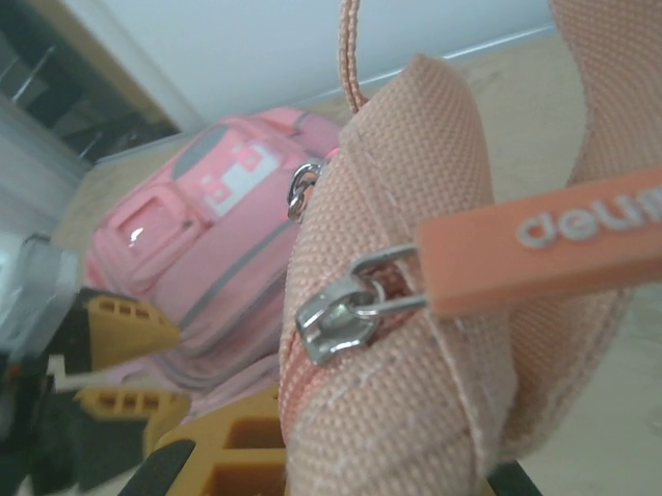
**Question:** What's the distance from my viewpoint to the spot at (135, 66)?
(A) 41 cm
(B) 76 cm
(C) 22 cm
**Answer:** B

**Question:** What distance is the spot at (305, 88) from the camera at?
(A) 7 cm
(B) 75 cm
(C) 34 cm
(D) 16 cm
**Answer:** B

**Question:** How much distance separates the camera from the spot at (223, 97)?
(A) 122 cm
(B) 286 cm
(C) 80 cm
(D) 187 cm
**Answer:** C

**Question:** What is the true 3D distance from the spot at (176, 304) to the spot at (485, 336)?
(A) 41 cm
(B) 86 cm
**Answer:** A

